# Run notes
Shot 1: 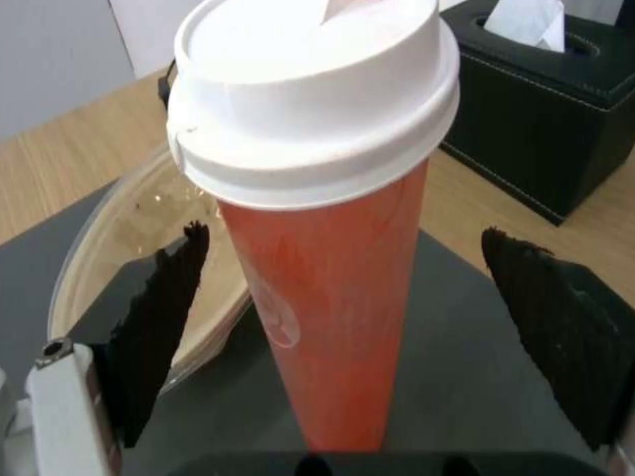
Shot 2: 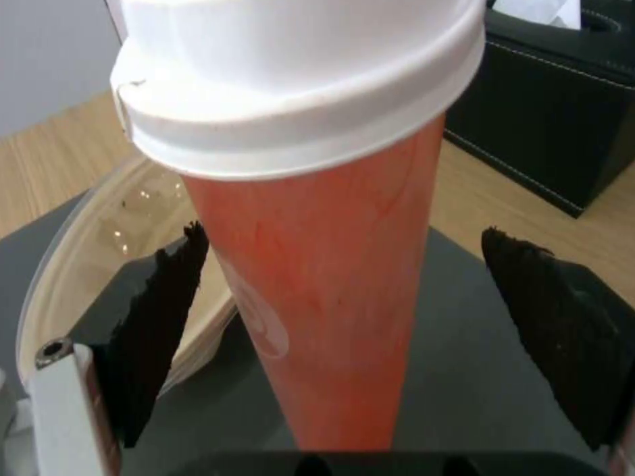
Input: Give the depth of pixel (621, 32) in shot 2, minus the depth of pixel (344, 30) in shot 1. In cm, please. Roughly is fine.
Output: 18cm
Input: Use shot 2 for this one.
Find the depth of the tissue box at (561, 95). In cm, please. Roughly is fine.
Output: 26cm
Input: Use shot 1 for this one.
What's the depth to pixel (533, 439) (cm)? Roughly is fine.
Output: 20cm
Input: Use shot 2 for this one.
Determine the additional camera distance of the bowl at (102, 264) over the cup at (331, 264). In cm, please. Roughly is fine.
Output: 16cm
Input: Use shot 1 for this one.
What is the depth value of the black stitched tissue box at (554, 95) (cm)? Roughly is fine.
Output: 27cm
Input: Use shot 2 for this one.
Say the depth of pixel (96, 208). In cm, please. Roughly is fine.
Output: 24cm
